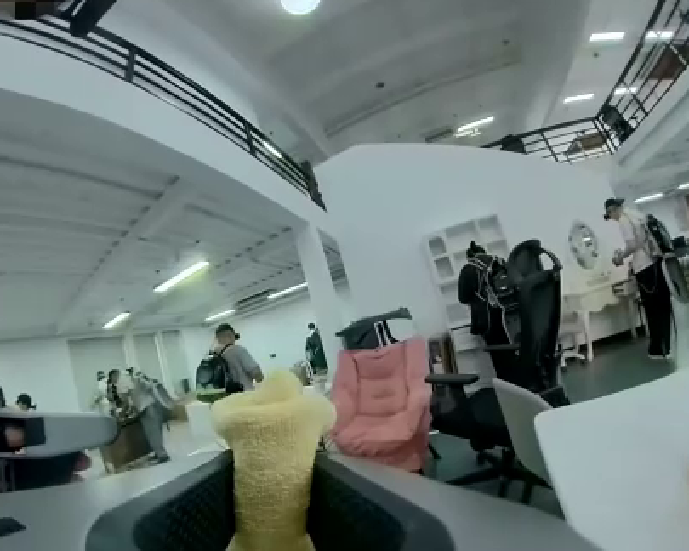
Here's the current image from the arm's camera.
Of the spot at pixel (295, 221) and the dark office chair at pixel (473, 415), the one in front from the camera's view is the dark office chair at pixel (473, 415).
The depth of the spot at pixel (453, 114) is 698 cm.
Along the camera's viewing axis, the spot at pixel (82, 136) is 90 cm out.
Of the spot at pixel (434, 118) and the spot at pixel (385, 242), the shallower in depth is the spot at pixel (385, 242).
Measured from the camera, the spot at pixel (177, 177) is 185 cm away.
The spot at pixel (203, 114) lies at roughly 211 cm from the camera.
